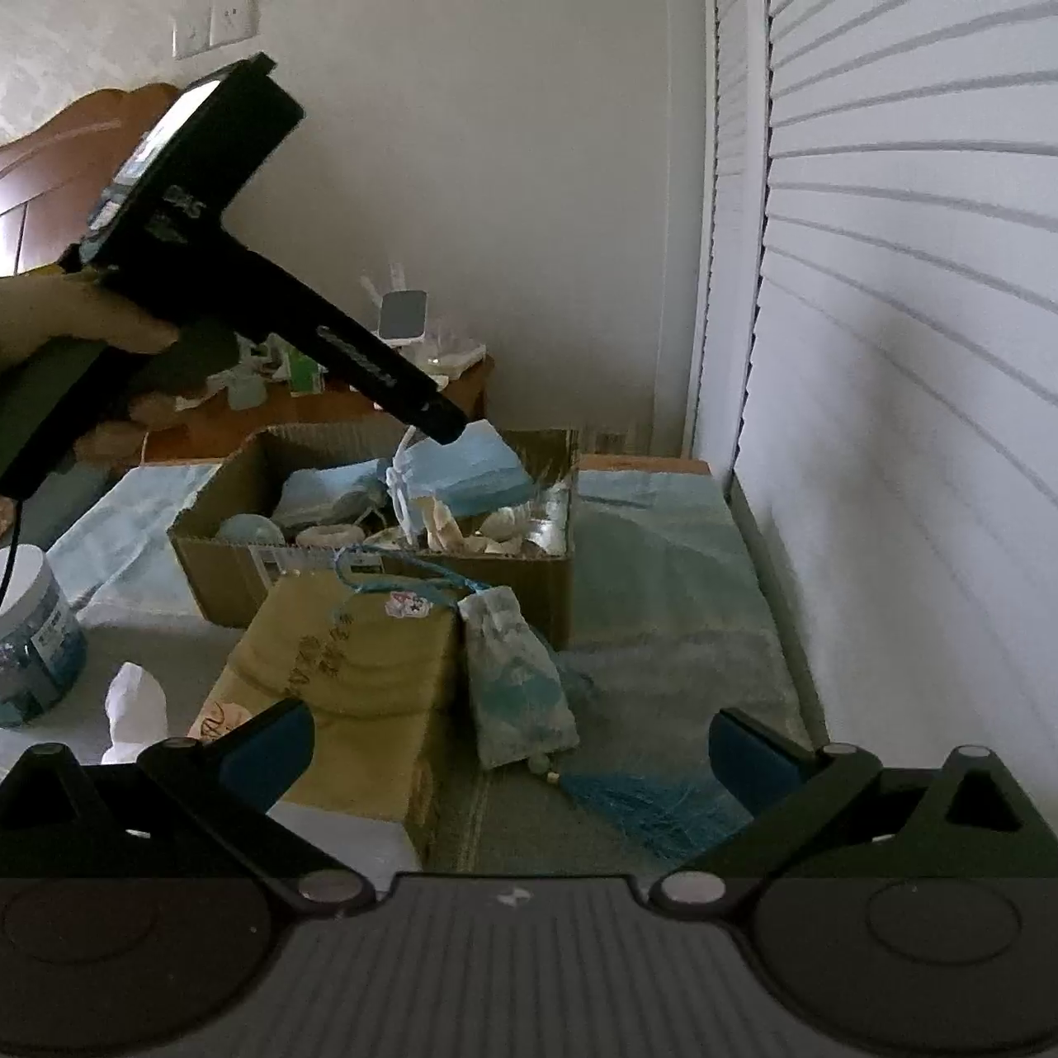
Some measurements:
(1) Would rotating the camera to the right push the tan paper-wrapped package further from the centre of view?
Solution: yes
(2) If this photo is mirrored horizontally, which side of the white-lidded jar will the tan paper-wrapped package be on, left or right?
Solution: left
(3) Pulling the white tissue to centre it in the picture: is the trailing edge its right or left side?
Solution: left
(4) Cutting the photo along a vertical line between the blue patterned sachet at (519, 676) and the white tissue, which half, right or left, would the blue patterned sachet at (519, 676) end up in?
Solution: right
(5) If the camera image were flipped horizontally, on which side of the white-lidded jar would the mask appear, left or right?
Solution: left
